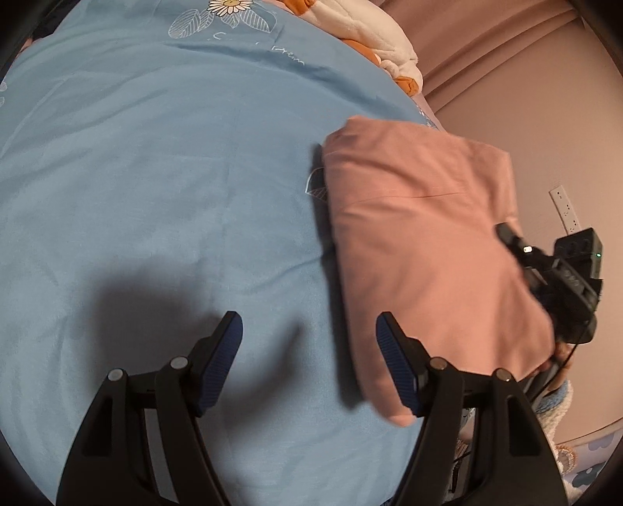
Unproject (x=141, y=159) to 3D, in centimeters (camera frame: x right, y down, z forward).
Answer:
(-11.9, -6.9, 13.0)

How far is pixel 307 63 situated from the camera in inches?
11.52

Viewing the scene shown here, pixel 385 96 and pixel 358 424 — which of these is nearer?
pixel 358 424

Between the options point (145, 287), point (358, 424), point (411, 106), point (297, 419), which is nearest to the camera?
point (145, 287)

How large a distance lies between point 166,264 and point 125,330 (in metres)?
0.04

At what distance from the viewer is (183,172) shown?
5.63 inches

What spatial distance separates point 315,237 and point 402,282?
78 mm

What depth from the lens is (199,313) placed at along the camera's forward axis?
12.3 cm

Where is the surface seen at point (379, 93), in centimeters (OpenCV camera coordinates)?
(13.6, -32.4, 38.3)

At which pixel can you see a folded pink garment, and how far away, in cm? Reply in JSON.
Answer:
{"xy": [424, 249], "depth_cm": 15.4}

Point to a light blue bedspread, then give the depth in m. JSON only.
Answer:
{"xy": [155, 175], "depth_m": 0.132}

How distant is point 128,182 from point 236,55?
26.3 cm

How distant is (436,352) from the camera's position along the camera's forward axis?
13.0 cm

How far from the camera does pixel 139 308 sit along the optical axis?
10.3 centimetres

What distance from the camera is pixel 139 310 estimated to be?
0.339 feet

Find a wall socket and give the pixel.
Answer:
[566, 210]

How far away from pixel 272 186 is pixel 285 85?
0.21m

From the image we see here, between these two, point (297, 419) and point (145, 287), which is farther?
point (297, 419)

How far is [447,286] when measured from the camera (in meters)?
0.14

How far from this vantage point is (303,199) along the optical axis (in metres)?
0.20
